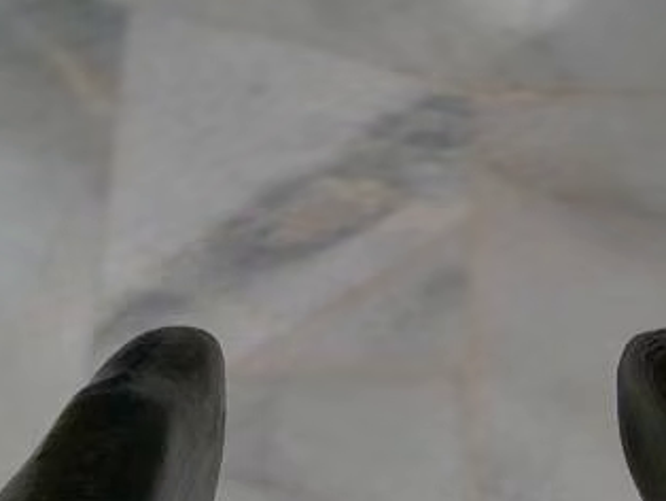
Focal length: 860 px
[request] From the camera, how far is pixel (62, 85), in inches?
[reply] 32.4 inches
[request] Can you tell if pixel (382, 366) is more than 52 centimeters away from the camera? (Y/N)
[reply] Y
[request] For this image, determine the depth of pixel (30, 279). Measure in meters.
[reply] 0.763 meters
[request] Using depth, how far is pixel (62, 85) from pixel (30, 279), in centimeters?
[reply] 19.5 centimeters
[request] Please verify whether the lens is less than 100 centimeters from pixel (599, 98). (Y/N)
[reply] Y
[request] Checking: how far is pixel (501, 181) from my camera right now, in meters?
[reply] 0.776 meters
